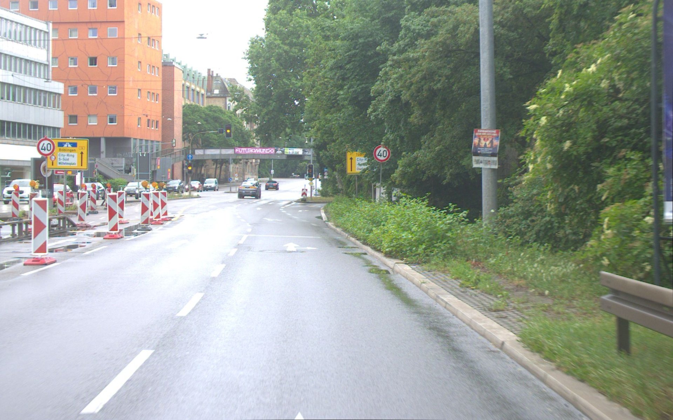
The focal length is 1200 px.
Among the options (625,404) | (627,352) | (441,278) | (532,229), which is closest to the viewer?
(625,404)

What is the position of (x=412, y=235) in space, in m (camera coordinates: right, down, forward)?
(1.54, 0.58, 23.51)

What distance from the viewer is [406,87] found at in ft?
117

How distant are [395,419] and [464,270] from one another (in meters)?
11.6

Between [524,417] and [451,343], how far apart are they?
3691 millimetres

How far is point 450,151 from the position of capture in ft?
102

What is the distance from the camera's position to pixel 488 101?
30711mm

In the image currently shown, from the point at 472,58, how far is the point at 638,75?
13.0 meters

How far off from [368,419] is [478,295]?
8.56 m

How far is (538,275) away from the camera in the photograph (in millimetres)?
19057

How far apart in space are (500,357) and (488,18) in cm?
1950

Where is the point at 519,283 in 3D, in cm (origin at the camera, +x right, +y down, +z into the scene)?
(279, 116, 1806)

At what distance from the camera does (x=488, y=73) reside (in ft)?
99.6

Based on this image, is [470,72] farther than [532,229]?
Yes

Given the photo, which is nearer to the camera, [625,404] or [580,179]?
[625,404]

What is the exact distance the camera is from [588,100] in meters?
17.5

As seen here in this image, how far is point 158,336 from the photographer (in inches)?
474

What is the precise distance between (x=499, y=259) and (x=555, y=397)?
11955mm

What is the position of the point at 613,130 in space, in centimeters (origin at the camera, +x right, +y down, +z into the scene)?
(435, -117, 1869)

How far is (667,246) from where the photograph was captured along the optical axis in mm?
14352

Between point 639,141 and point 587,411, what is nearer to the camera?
point 587,411

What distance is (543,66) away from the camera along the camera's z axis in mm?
31536

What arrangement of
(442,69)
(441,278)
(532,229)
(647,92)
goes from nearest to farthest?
(647,92) → (441,278) → (532,229) → (442,69)
